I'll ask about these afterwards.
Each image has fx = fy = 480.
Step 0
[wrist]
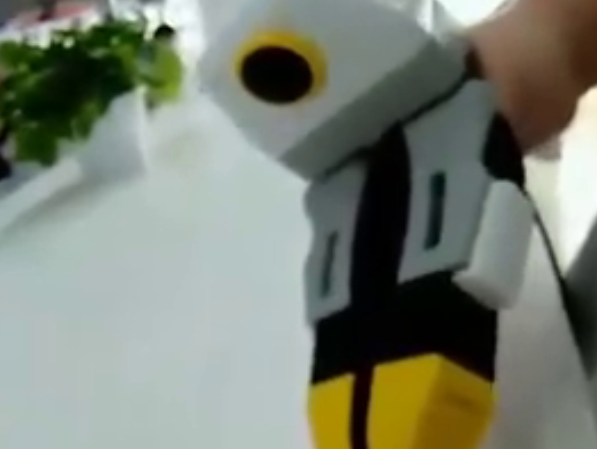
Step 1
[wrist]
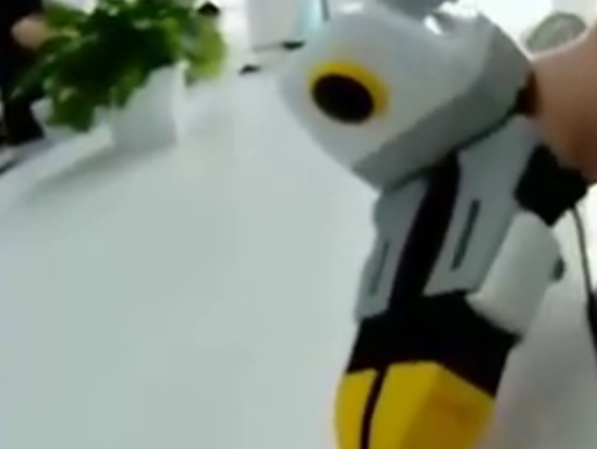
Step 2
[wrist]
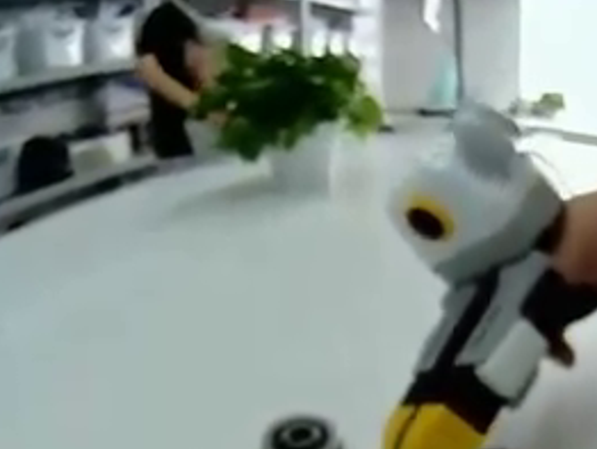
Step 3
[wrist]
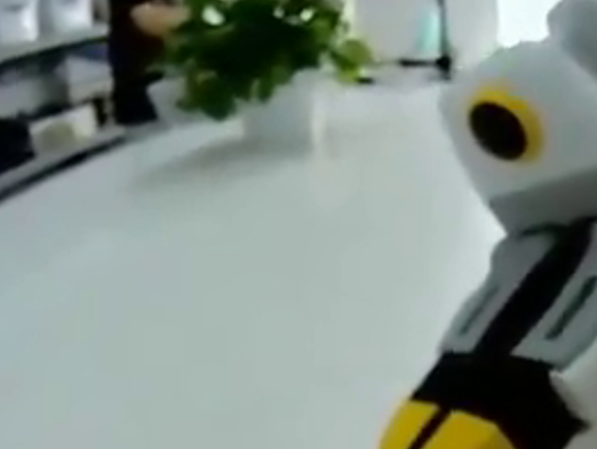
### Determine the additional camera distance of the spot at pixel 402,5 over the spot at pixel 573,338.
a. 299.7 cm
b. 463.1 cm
b. 463.1 cm

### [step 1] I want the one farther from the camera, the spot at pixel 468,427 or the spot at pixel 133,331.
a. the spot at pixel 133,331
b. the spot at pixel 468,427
a. the spot at pixel 133,331

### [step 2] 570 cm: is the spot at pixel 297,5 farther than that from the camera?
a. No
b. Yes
a. No

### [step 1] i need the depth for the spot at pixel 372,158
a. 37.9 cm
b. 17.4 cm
b. 17.4 cm

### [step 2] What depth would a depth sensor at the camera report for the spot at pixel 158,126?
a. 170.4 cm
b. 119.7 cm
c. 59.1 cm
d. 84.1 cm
a. 170.4 cm

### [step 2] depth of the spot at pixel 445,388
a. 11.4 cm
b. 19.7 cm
b. 19.7 cm

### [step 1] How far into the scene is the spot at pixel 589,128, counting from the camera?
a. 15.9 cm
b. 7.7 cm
a. 15.9 cm

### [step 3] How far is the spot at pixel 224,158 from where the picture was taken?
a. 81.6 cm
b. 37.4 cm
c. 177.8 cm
a. 81.6 cm

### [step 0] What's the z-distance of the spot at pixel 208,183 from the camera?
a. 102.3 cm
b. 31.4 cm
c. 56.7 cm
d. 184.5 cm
c. 56.7 cm

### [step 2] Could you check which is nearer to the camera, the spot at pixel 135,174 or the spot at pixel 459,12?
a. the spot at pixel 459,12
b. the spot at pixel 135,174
a. the spot at pixel 459,12

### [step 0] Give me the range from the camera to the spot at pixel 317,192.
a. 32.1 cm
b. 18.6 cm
b. 18.6 cm

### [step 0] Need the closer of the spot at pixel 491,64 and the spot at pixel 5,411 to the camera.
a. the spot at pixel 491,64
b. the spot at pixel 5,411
a. the spot at pixel 491,64

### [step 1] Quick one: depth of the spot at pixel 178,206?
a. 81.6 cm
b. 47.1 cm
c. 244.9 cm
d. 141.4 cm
b. 47.1 cm

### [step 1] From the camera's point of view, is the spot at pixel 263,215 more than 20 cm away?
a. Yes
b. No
a. Yes

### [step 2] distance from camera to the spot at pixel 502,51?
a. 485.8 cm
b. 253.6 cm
a. 485.8 cm

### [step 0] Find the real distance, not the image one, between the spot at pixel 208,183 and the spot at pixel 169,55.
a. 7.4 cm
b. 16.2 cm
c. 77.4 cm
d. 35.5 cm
d. 35.5 cm

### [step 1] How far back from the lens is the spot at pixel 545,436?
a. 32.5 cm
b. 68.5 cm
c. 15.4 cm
c. 15.4 cm

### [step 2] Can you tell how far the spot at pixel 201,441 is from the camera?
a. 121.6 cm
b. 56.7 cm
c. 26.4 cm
c. 26.4 cm

